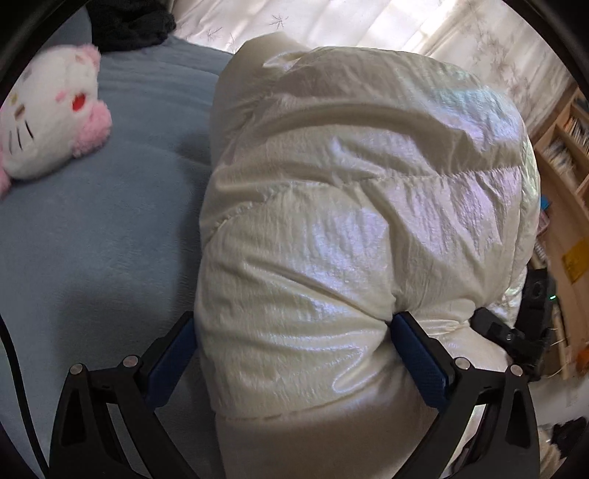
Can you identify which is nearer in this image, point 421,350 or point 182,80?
point 421,350

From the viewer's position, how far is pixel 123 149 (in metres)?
0.150

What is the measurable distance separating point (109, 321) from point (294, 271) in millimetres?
113

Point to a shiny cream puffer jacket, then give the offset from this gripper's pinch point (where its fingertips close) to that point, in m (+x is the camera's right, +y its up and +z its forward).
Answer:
(349, 228), offset (0.021, 0.043, -0.048)

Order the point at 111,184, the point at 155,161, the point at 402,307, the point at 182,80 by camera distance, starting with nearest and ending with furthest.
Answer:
the point at 402,307, the point at 111,184, the point at 155,161, the point at 182,80

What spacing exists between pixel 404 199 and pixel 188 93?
31.4cm

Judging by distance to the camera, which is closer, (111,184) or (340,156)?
(340,156)

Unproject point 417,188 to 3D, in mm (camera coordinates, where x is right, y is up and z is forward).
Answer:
(56, 28, 90)

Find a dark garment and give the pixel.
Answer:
(129, 21)

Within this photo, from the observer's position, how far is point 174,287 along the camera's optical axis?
0.422 ft

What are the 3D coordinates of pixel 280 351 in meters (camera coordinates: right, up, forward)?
(-0.005, -0.035, 0.075)

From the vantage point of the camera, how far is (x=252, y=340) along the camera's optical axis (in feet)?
0.254

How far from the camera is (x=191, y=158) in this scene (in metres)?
0.187

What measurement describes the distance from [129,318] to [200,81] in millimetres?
358

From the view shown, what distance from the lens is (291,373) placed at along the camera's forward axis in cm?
7.2

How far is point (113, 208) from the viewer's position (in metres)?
0.126

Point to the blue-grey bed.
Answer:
[92,239]

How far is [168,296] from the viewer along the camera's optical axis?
0.123 meters

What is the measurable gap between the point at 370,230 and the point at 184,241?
0.407 feet

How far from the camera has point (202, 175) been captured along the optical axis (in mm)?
185
